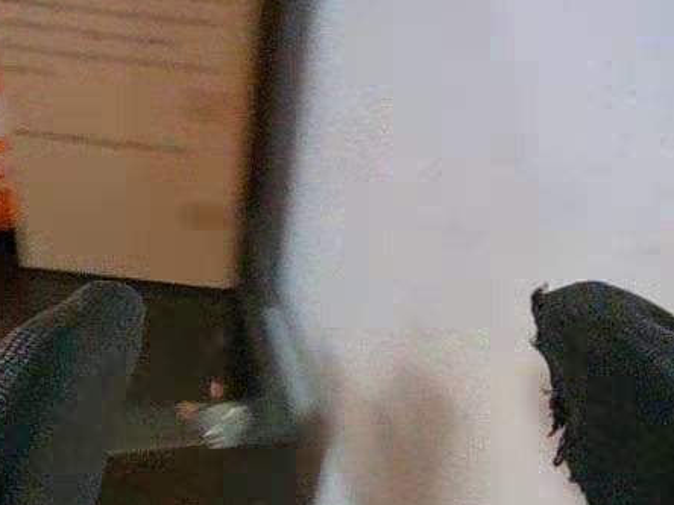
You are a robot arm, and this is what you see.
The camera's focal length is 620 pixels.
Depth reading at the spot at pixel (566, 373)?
0.09 m
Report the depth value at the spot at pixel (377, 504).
0.33 m
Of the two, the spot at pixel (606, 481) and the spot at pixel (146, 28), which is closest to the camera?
the spot at pixel (606, 481)
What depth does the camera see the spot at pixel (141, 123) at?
0.39 m
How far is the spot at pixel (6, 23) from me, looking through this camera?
0.36 m
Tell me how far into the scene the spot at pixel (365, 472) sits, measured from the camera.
0.34 m
